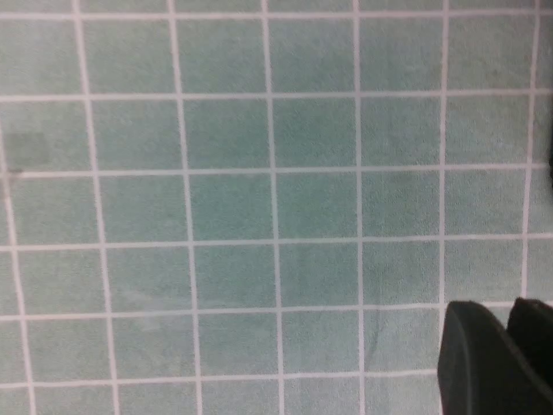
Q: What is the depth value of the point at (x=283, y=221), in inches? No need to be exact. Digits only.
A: 12
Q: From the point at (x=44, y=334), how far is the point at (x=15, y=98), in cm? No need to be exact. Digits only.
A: 13
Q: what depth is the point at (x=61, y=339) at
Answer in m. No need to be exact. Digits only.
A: 0.31
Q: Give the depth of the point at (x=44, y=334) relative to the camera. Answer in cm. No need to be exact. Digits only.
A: 31
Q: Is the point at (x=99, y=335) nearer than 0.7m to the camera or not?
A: Yes.
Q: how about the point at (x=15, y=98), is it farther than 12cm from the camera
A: Yes.
